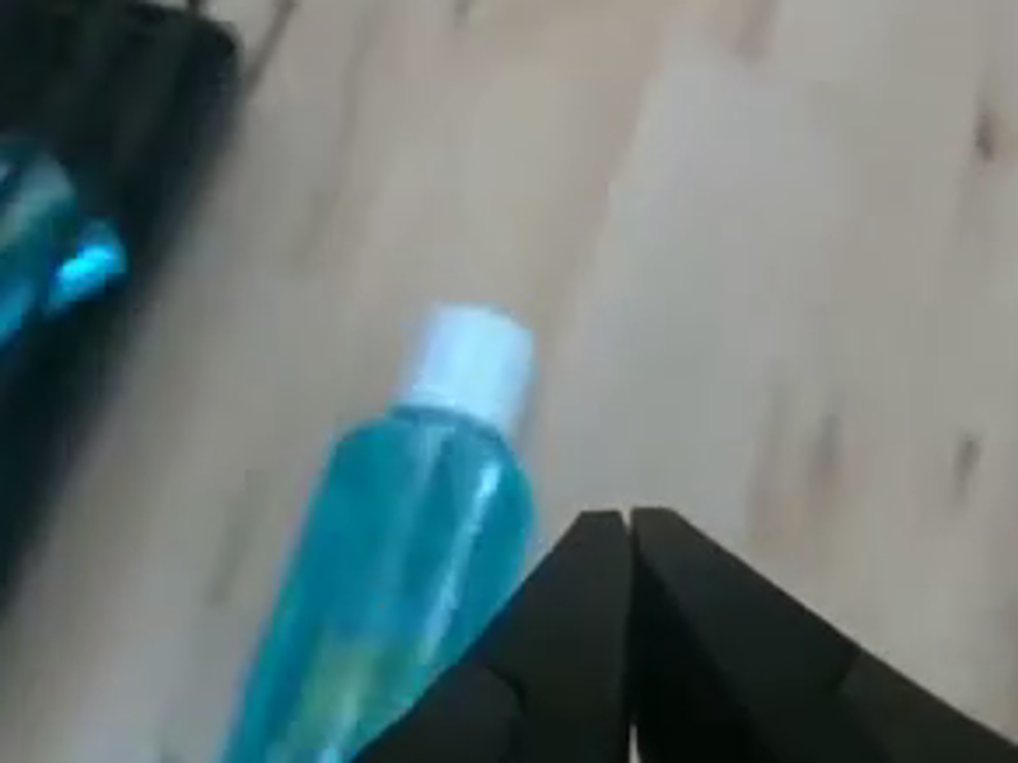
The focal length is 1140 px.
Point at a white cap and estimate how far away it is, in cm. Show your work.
Position in the image: (474, 344)
Edges: (417, 348), (528, 381)
Size in pixels = √((528 - 417)² + (381 - 348)²) = 116 px
Real size ≈ 2.1 cm
Distance = focal length × real size / size in pixels = 1140 × 2.1 / 116 = 20.6 cm
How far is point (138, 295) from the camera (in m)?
0.21
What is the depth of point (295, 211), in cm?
22.4
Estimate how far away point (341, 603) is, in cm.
17.5
